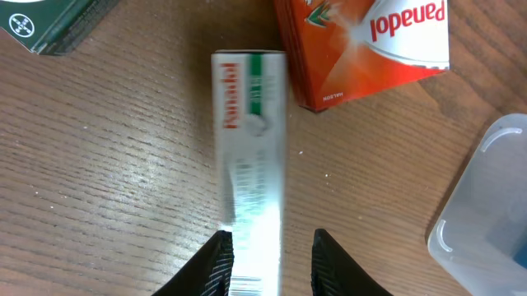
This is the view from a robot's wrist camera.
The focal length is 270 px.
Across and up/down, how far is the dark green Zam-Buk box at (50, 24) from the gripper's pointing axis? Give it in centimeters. Left: 7.8 cm and up: 7.1 cm.
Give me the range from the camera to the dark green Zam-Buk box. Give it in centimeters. 9.7 cm.
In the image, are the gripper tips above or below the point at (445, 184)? Below.
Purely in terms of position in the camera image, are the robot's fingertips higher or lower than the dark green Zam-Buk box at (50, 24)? Lower.
